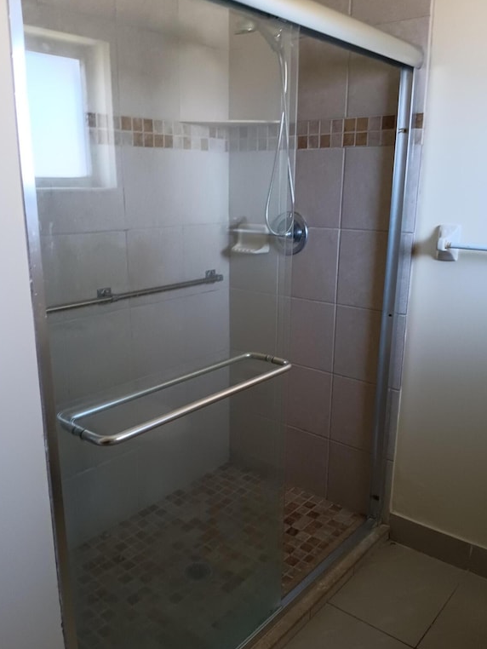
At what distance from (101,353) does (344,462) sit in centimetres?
115

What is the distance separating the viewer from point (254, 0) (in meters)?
1.16

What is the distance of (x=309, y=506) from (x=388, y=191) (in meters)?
1.19

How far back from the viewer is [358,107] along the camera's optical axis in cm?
185

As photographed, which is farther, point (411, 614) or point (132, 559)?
point (411, 614)

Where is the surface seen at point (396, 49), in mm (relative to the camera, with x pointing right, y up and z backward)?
(415, 746, -1561)

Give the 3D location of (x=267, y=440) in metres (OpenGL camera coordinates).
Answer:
(0.07, -0.36, -1.73)

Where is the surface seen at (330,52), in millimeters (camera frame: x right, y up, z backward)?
(286, 893, -1882)

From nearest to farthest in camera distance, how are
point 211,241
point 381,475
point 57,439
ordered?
point 57,439, point 211,241, point 381,475

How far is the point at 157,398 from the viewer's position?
55.6 inches

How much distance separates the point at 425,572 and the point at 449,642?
0.29m

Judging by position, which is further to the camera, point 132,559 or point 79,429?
point 132,559

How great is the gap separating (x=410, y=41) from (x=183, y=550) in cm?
159

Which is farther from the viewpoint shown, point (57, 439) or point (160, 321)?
point (160, 321)

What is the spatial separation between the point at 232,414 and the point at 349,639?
28.4 inches

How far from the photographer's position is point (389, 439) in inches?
78.1

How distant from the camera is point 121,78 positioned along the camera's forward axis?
1417mm

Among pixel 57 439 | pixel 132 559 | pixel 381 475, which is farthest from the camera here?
pixel 381 475

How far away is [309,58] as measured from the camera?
76.3 inches

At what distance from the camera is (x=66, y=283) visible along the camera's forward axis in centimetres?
127

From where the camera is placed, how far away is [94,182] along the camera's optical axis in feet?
4.57

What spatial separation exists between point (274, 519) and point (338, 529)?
17.2 inches

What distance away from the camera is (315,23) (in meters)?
1.32
